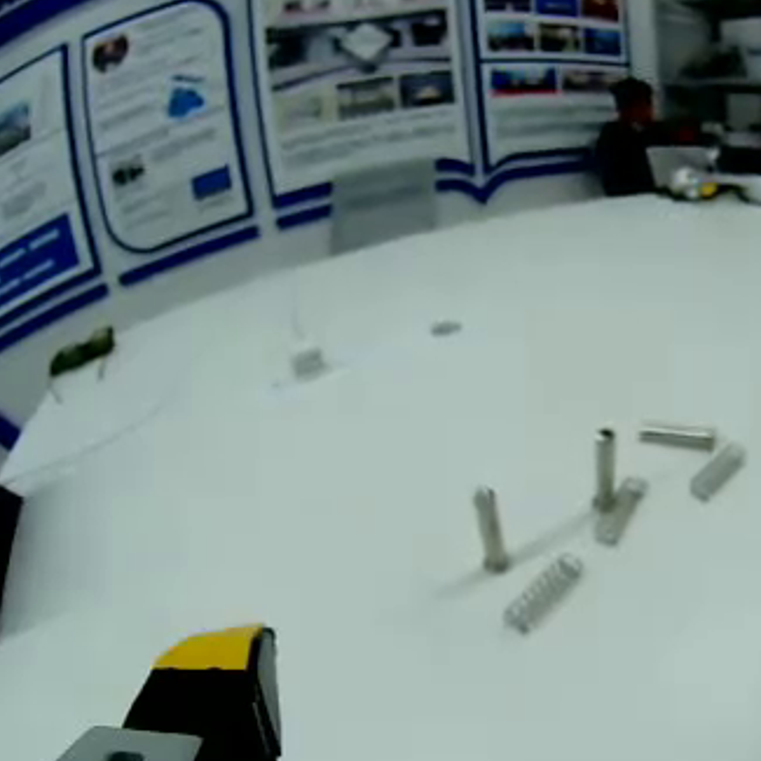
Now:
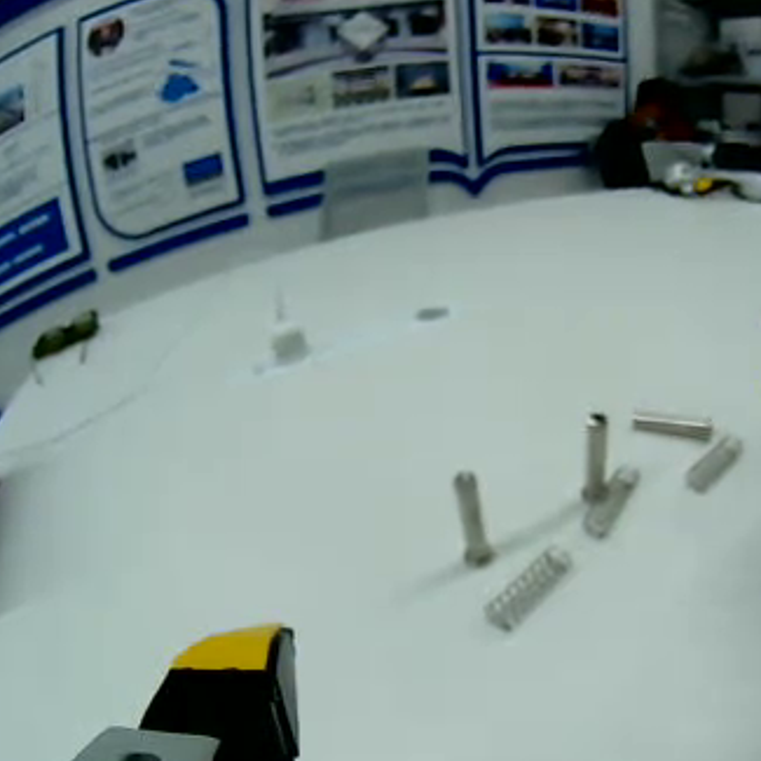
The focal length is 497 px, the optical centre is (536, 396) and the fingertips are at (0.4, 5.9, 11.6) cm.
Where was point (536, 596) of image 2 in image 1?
[551, 601]
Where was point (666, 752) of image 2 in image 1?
[676, 747]
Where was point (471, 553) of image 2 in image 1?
[490, 562]
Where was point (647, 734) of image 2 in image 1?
[657, 728]
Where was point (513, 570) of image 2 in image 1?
[529, 576]
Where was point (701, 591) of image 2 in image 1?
[709, 594]
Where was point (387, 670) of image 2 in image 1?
[410, 673]
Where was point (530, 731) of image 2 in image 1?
[546, 726]
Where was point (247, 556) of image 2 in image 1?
[268, 567]
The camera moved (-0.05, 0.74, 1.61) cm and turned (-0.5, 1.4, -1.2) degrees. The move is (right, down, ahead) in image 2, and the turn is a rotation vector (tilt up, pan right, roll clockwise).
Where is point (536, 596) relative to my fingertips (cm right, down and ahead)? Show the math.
Same point in image 1: (551, 601)
Lens distortion: small
Corrected for the turn = (551, 601) rotated by (0.5, -1.4, 1.2) degrees = (535, 596)
Parallax in x = 535 - 536 = -1 px, too small to triangulate
Depth by eye ≈ 24.2 cm
Right of the camera ≈ 0.0 cm
Down from the camera ≈ 10.4 cm
From the fingertips = (right, down, depth) - fingertips = (0.0, 10.4, 24.2) - (0.4, 5.9, 11.6) = (-0.4, 4.5, 12.6) cm
Is that point where the fingertips would close? no
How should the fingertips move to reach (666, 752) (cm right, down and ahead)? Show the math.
Same point in image 1: (676, 747)
Lens distortion: too large to triangulate
Depth by eye ≈ 16.4 cm
Right of the camera ≈ 5.5 cm
Down from the camera ≈ 15.0 cm
From the fingertips = (right, down, depth) - fingertips = (5.5, 15.0, 16.4) - (0.4, 5.9, 11.6) = (5.1, 9.1, 4.8) cm
Is that point where the fingertips would close? no
